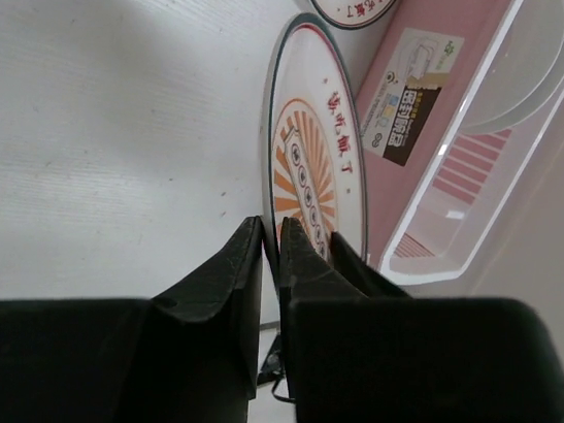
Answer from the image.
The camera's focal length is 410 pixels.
Judging from the image, the printed label at column 423, row 61 is about 14.8 cm long.
The distance from the camera to the printed label at column 423, row 61 is 45.0 cm.
